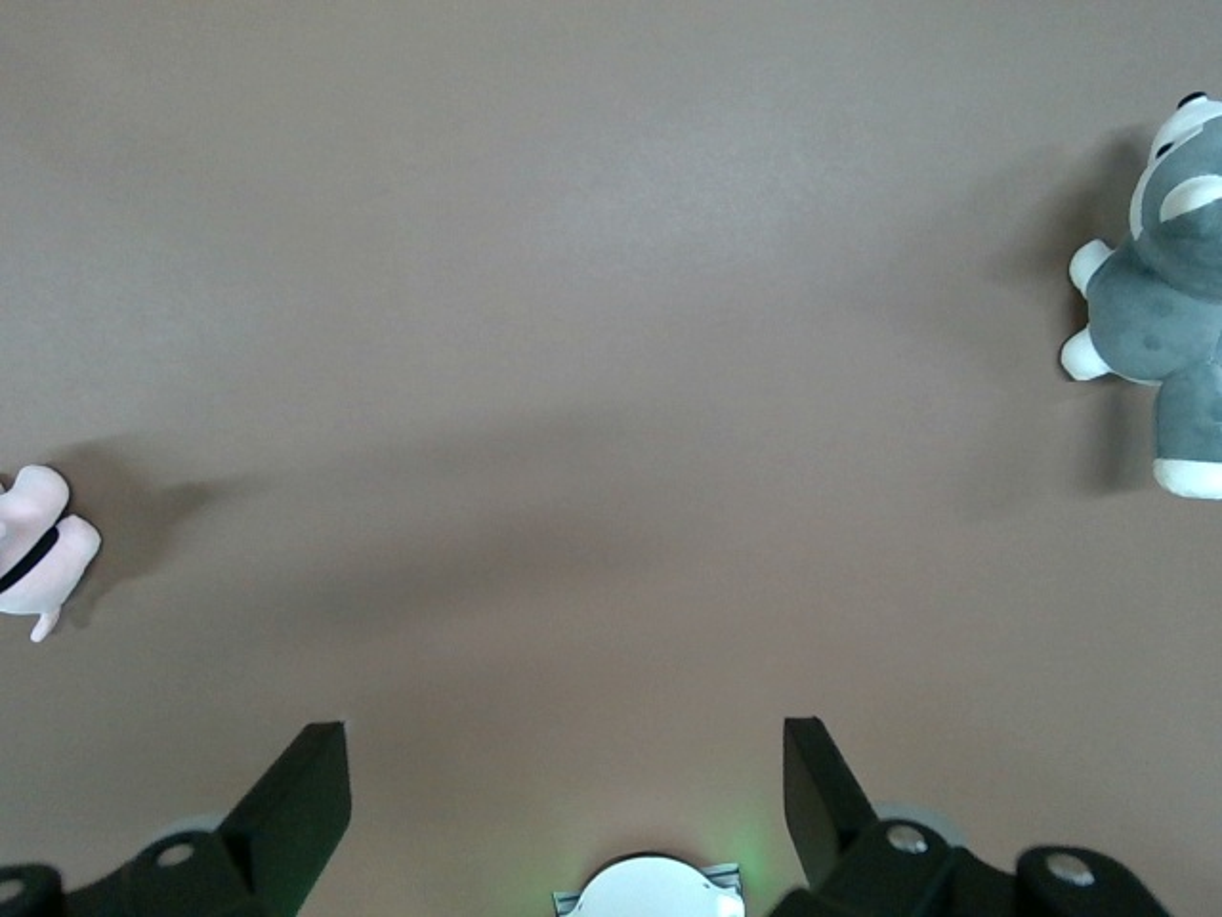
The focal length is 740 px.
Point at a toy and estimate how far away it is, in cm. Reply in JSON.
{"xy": [48, 549], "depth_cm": 59.8}
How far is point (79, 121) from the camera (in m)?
0.57
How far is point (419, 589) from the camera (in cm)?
65.5
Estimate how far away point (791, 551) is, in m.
0.65
